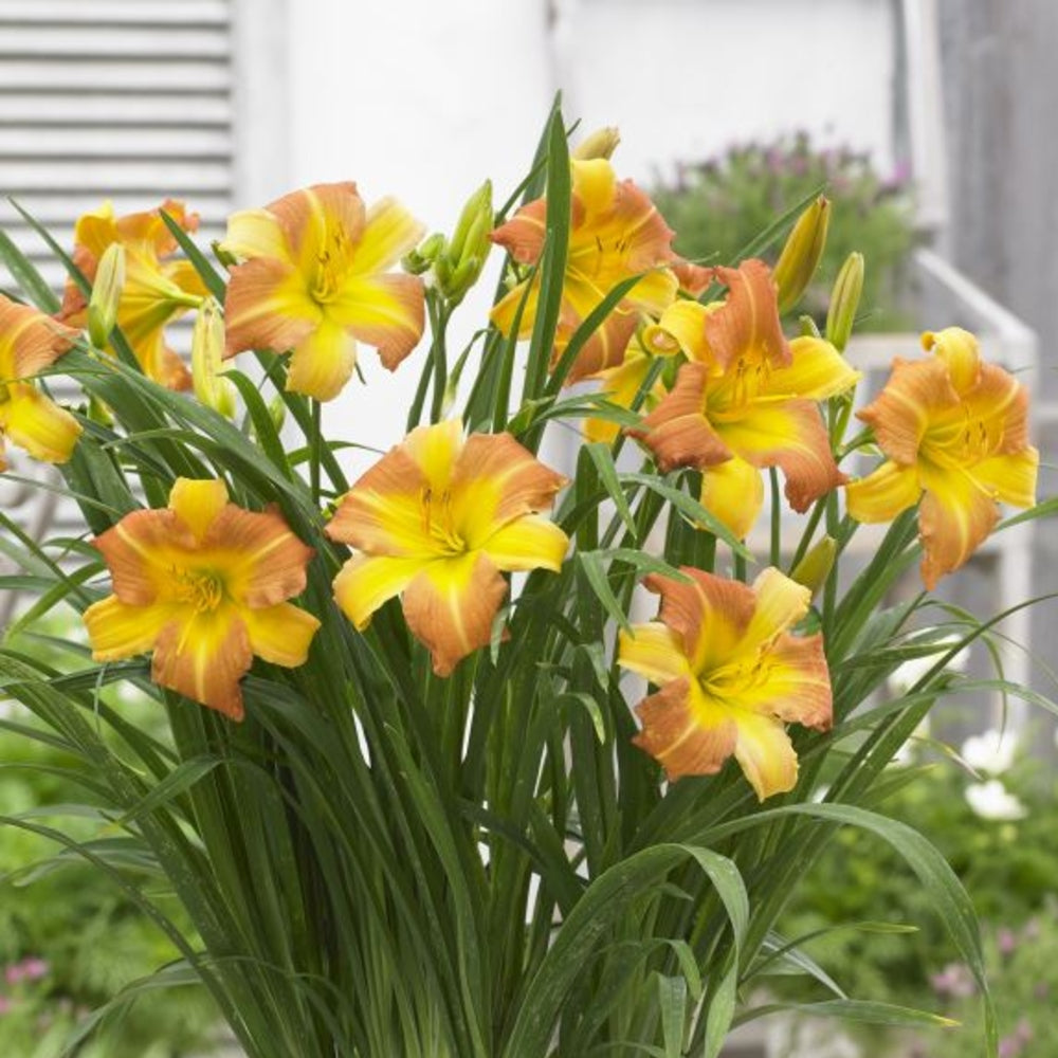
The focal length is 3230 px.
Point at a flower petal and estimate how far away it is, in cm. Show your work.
Position in the image: (951, 521)
Edge pixels: (931, 590), (961, 470)
Apparent span = √((961 − 931)² + (590 − 470)²) = 124 px
Actual span ≈ 6.4 cm
Depth = focal length × actual span / apparent span = 3230 × 6.4 / 124 = 166.7 cm
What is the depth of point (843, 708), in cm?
174.5
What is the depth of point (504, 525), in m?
1.60
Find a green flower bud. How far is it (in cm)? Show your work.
Position in the image: (211, 360)
Edge pixels: (204, 298), (222, 415)
Apparent span = √((222 − 204)² + (415 − 298)²) = 118 px
Actual span ≈ 6.2 cm
Depth = focal length × actual span / apparent span = 3230 × 6.2 / 118 = 169.7 cm
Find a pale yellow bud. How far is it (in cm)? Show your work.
Position in the image: (802, 253)
Edge pixels: (780, 311), (823, 196)
Apparent span = √((823 − 780)² + (311 − 196)²) = 123 px
Actual span ≈ 6.6 cm
Depth = focal length × actual span / apparent span = 3230 × 6.6 / 123 = 173.3 cm
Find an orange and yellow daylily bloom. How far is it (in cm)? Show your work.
Position in the image: (746, 400)
Edge pixels: (733, 269), (748, 531)
Apparent span = √((748 − 733)² + (531 − 269)²) = 262 px
Actual span ≈ 13.4 cm
Depth = focal length × actual span / apparent span = 3230 × 13.4 / 262 = 165.2 cm
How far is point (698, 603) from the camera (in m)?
1.64
